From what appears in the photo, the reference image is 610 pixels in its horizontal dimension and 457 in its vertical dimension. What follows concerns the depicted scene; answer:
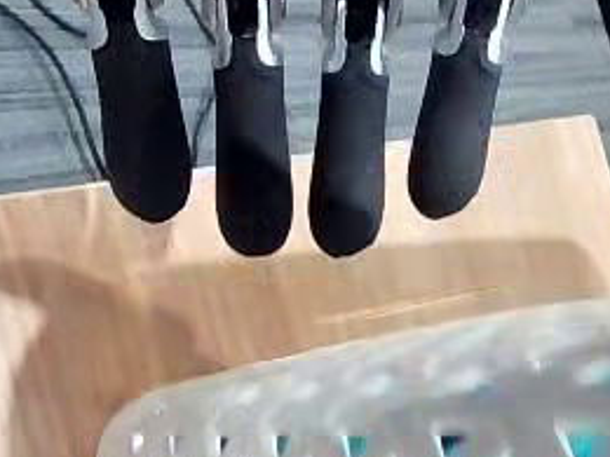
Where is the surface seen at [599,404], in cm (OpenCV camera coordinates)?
(3.5, 2.0, 8.4)

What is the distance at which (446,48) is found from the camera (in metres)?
0.13

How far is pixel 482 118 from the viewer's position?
12.8 centimetres

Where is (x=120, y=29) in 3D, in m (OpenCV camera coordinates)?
(-0.032, -0.035, 0.124)

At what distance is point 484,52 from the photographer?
0.12m

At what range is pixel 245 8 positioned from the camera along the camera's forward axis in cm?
12.7

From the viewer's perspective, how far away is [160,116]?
0.13 metres

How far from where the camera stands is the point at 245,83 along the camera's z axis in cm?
12.9

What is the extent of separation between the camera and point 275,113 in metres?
0.13

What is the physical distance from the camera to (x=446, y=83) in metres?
0.13

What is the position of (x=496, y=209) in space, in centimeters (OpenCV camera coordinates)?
(7.4, -0.7, 26.8)

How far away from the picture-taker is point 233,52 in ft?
0.42
